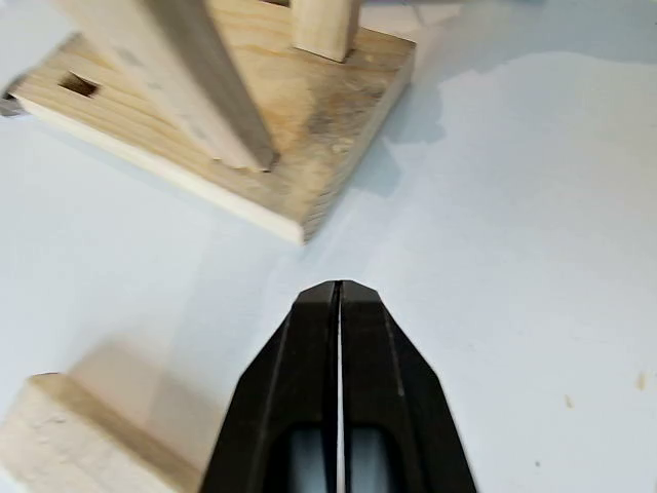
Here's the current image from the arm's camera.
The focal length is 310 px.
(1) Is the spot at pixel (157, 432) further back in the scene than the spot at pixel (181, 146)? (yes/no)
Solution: no
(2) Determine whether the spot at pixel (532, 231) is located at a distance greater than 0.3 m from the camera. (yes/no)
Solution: no
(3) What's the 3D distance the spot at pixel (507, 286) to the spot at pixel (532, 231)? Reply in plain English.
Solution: The spot at pixel (507, 286) and the spot at pixel (532, 231) sit about 0.034 m from each other.
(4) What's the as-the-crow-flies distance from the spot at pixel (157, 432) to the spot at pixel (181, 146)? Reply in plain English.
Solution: The real-world distance between the spot at pixel (157, 432) and the spot at pixel (181, 146) is approximately 0.148 m.
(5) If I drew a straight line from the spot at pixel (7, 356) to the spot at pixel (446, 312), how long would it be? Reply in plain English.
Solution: The spot at pixel (446, 312) lies at a distance from the spot at pixel (7, 356) of about 0.230 m.
